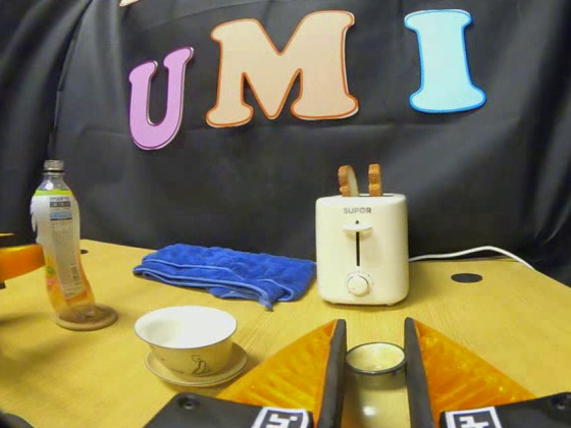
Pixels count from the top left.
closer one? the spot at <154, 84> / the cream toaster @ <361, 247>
The cream toaster @ <361, 247>, I think.
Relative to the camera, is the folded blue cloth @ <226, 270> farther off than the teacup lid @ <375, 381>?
Yep
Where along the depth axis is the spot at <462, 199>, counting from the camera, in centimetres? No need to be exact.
Roughly 62 centimetres from the viewpoint.
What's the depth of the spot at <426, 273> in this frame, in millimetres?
About 579 millimetres from the camera.
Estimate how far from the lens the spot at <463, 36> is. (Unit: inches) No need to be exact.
Somewhere near 23 inches.
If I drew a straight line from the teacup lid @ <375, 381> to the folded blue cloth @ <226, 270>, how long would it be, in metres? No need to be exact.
Approximately 0.47 metres.
